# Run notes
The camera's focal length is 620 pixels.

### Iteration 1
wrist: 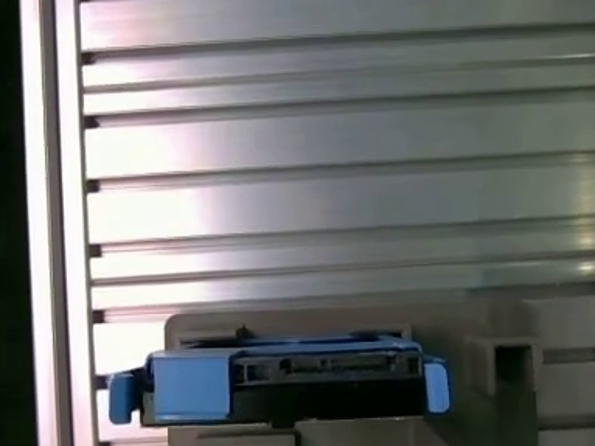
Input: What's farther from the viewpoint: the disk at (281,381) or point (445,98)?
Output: point (445,98)

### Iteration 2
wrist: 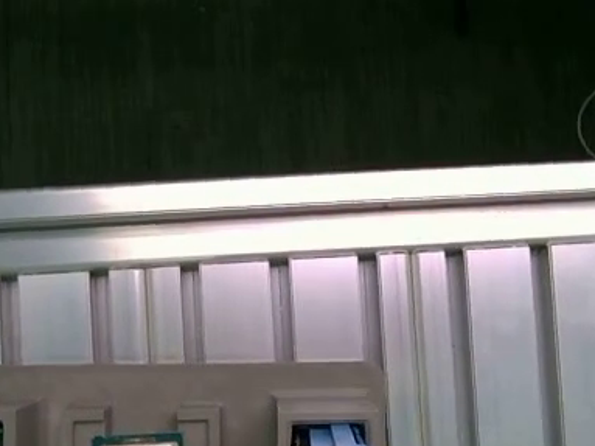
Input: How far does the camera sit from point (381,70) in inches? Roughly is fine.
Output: 45

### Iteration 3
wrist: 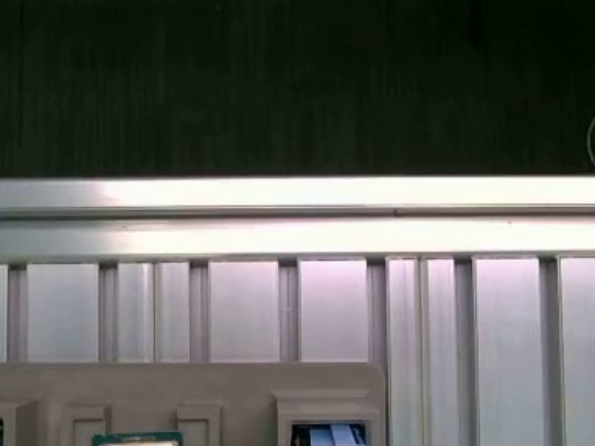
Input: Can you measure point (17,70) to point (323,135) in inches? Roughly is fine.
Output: 22
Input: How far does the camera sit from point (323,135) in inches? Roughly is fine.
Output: 44
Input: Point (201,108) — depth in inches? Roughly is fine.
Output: 44

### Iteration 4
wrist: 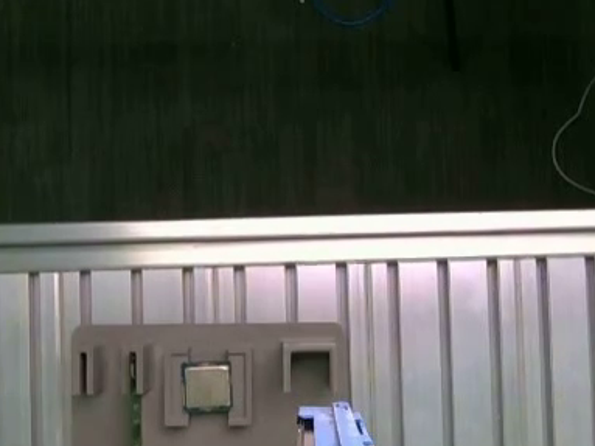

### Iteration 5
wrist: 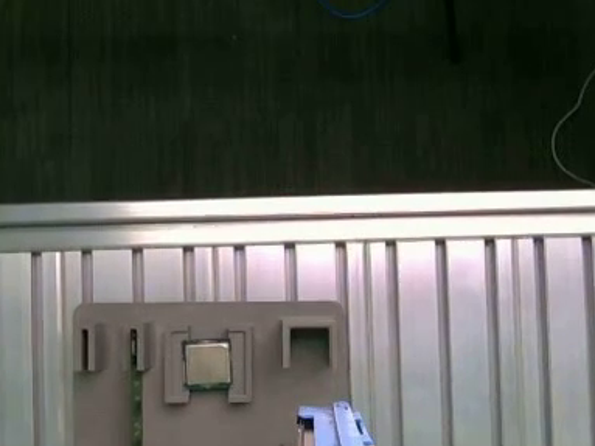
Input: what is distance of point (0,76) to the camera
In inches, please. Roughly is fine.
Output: 52
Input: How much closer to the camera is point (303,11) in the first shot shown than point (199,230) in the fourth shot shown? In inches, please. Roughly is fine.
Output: 4

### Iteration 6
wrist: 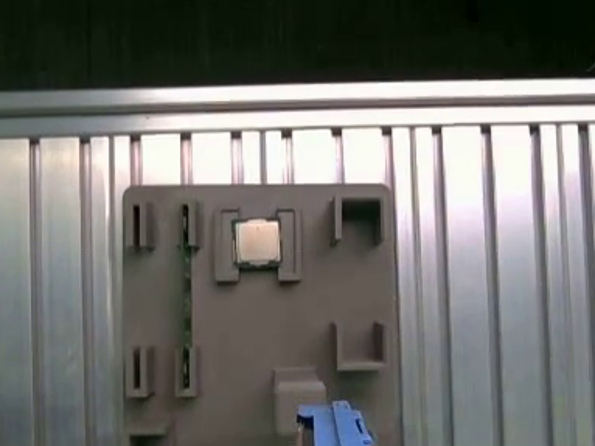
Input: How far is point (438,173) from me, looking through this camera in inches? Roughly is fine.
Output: 19
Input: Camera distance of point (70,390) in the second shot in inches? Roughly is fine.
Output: 10
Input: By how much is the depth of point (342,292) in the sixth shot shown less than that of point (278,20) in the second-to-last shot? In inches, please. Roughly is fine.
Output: 35
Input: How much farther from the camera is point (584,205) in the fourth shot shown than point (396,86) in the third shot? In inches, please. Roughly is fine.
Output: 7
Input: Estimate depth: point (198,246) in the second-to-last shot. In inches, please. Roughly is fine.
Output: 19
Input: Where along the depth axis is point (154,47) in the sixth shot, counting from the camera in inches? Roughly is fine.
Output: 52
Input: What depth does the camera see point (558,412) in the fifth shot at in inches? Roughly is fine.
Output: 19
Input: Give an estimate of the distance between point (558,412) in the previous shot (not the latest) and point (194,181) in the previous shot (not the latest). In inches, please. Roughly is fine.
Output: 38
